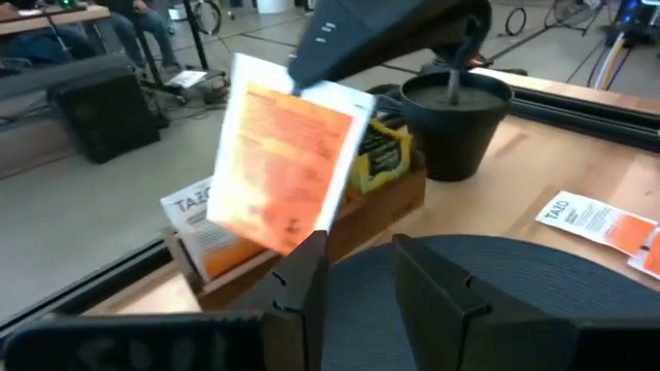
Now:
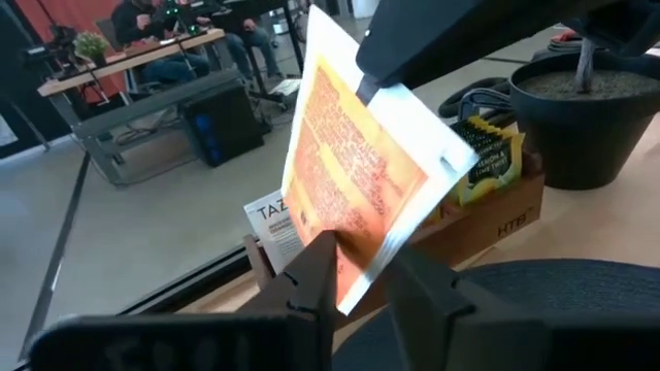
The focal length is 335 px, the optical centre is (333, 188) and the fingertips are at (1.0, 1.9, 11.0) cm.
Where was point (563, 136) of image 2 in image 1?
[439, 138]
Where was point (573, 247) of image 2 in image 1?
[450, 226]
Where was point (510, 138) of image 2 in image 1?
[401, 138]
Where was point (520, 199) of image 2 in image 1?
[408, 189]
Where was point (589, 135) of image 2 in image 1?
[457, 138]
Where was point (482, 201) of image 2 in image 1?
[379, 190]
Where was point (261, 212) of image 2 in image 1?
[179, 205]
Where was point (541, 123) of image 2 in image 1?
[424, 127]
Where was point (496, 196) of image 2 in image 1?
[390, 186]
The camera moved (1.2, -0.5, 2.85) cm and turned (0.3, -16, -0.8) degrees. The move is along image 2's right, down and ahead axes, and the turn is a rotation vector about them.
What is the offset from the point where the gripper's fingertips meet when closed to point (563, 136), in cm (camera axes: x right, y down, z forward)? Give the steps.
In image 1: (439, 138)
Lens distortion: small
Corrected for the turn = (439, 138) rotated by (-0.3, 16, 0.8) degrees = (556, 135)
Disparity in x = 556 − 563 = -7 px, too small to triangulate
Depth ≈ 28.0 cm
Right of the camera ≈ 19.5 cm
Down from the camera ≈ -4.4 cm
From the fingertips = (right, down, depth) − fingertips = (19.5, -4.4, 28.0) − (1.0, 1.9, 11.0) = (18.5, -6.3, 17.0) cm
Would closing now pinch that exact spot? no
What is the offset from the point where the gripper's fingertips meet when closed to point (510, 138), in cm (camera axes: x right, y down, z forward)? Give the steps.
In image 1: (401, 138)
Lens distortion: small
Corrected for the turn = (401, 138) rotated by (-0.3, 16, 0.8) degrees = (508, 136)
Disparity in x = 508 − 510 = -2 px, too small to triangulate
Depth ≈ 26.1 cm
Right of the camera ≈ 14.0 cm
Down from the camera ≈ -3.9 cm
From the fingertips = (right, down, depth) − fingertips = (14.0, -3.9, 26.1) − (1.0, 1.9, 11.0) = (13.0, -5.8, 15.1) cm
Would closing now pinch that exact spot? no
